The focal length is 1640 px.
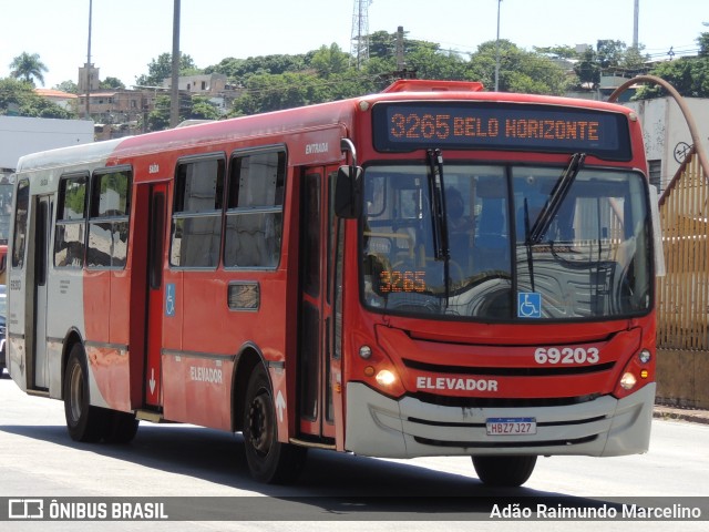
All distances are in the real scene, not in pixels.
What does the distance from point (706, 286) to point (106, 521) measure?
47.2 ft

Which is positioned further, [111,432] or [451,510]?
[111,432]

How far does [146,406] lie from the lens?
1573cm

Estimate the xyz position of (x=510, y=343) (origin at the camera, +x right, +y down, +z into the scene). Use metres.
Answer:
(1.10, 0.54, 11.55)

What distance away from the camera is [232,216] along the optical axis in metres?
13.7

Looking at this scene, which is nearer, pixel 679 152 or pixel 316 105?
pixel 316 105

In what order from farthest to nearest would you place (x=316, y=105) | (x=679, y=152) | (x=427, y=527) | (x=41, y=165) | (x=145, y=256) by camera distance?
(x=679, y=152)
(x=41, y=165)
(x=145, y=256)
(x=316, y=105)
(x=427, y=527)

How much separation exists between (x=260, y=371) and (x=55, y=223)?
5.84 m

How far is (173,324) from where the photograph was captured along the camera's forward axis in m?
15.0

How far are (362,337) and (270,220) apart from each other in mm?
1894

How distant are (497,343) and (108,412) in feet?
22.0

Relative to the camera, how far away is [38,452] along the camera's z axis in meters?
15.4

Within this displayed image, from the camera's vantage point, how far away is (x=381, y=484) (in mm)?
13375

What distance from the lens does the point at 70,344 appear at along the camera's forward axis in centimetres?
1769

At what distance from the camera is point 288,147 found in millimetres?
12820

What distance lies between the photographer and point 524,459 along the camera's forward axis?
13.3m

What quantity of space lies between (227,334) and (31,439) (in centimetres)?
426

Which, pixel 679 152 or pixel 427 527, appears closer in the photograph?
pixel 427 527

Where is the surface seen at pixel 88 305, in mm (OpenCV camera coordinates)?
(-2772, 409, 17047)

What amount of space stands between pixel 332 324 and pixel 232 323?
1.88 metres

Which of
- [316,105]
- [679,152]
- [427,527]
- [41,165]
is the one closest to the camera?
[427,527]

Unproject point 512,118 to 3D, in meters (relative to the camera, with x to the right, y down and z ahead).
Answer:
(1.16, -1.09, 12.09)

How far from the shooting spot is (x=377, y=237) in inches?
456
